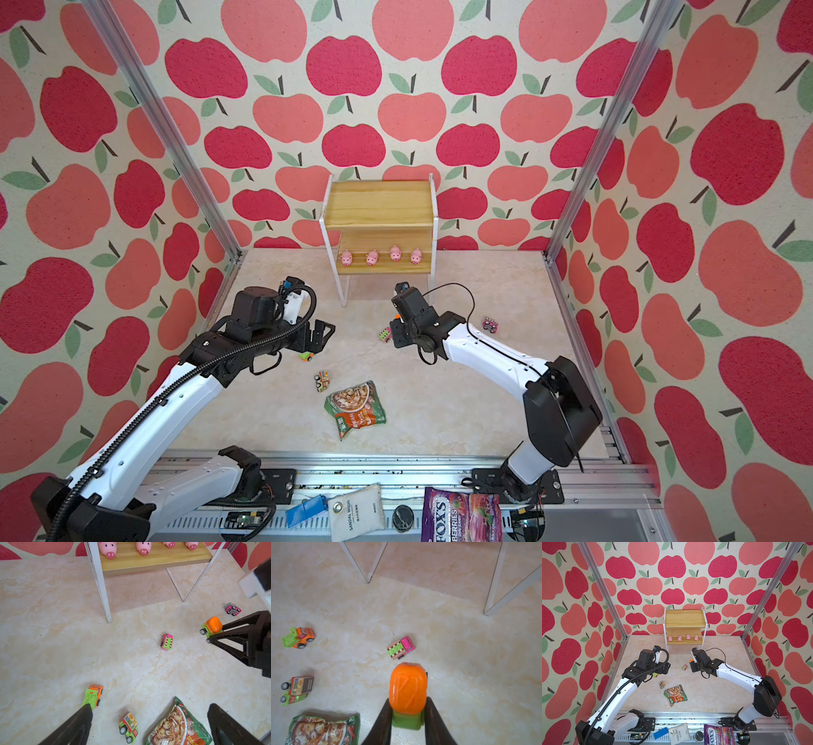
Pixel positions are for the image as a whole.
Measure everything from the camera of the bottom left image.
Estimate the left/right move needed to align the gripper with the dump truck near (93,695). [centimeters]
12.3 centimeters to the left
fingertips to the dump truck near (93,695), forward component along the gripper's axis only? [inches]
roughly 4.9 inches
